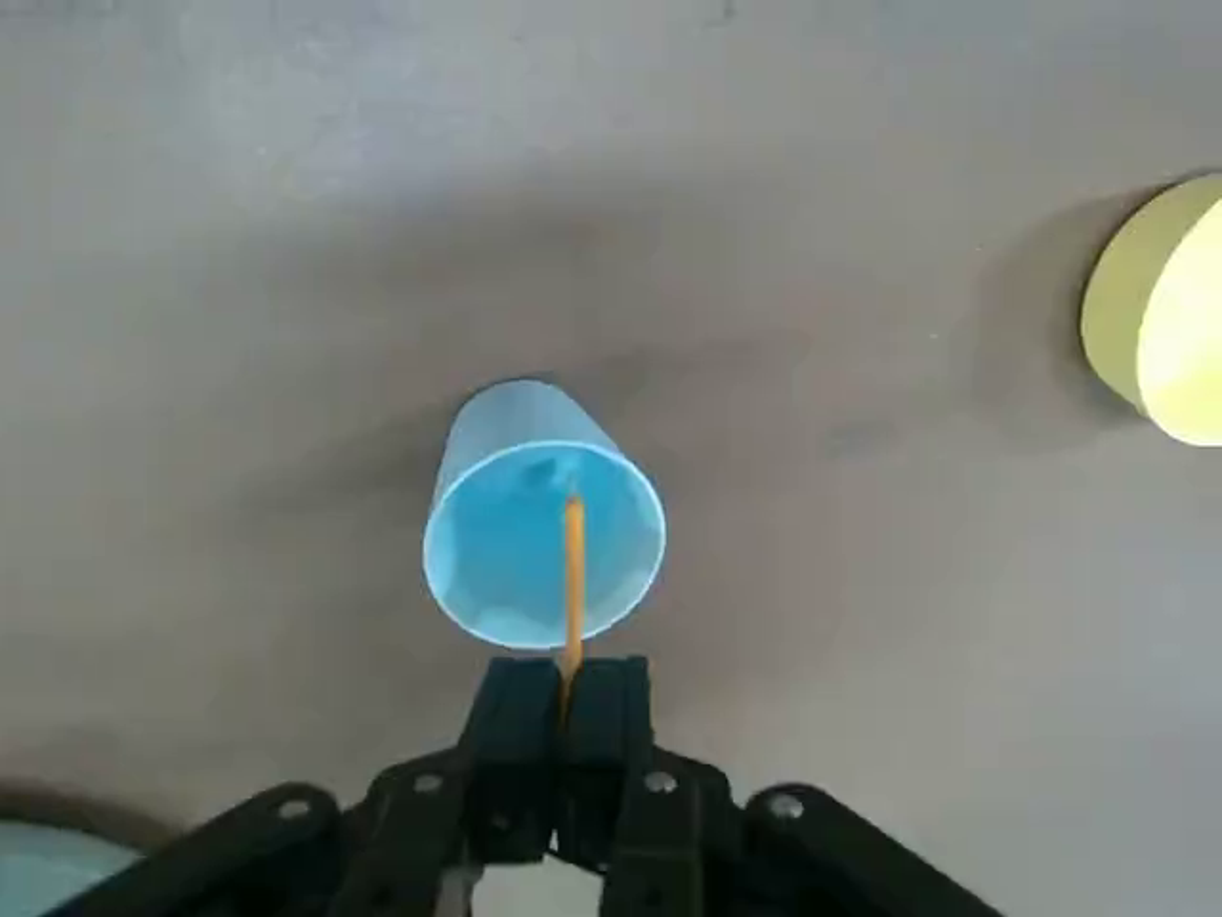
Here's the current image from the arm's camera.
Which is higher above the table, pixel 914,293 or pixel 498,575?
pixel 498,575

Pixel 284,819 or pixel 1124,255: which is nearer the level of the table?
pixel 1124,255

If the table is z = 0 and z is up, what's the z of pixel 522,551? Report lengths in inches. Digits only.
1.5

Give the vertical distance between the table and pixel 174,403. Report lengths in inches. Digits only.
0.0

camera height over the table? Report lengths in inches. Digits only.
11.1

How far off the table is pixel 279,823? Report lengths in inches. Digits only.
8.2

